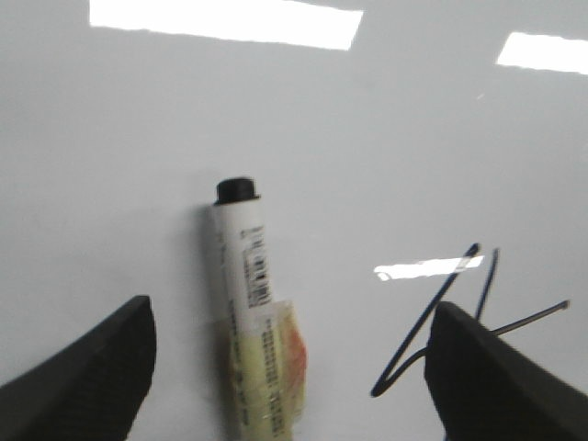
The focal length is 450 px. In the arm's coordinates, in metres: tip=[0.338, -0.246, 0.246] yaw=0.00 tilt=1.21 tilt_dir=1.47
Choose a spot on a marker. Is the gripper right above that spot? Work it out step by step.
Marker: at (253, 304)
Going straight down, the gripper lands at: (241, 421)
Gap right in the image ≈ -0.005 m (measured parallel to the ground, though from here the point appears right of the landing spot)
Gap up in the image ≈ 0.025 m
Image right, in the arm's axes = (cos(yaw), sin(yaw)) = (cos(0.00), sin(0.00)) = (1.000, 0.000)
Image up, in the arm's axes = (-sin(yaw), cos(yaw)) = (0.000, 1.000)
Move = gap right × image right + gap up × image up = -0.005 × (1.000, 0.000) + 0.025 × (0.000, 1.000) = (-0.005, 0.025) m
New position = tip + move = (0.338, -0.246) + (-0.005, 0.025) = (0.333, -0.221) m
Length of the move = √((-0.005)² + 0.025²) = 0.025 m
Lined up (within 0.02 m)? 0.025 ≥ 0.02, so no
